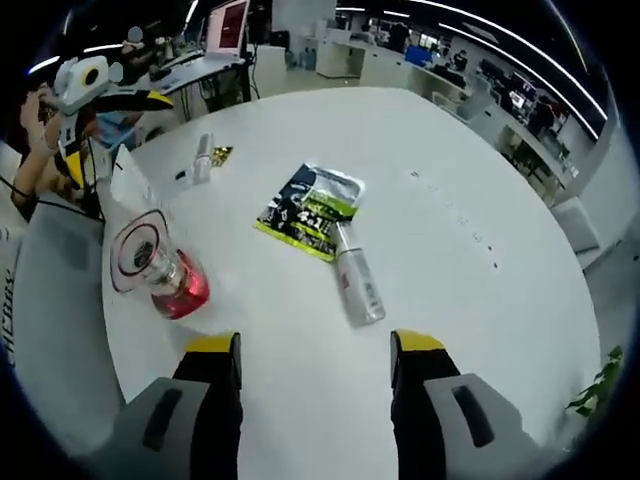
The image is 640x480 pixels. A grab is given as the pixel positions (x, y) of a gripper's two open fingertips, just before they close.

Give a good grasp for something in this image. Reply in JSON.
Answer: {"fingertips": [[326, 276], [376, 273]]}

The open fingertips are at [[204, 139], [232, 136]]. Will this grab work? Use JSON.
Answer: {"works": false, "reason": "misses"}

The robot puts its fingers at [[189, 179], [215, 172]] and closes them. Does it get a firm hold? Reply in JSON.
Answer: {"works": false, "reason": "slips"}

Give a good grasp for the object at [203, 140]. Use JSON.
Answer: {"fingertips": [[189, 171], [222, 147]]}

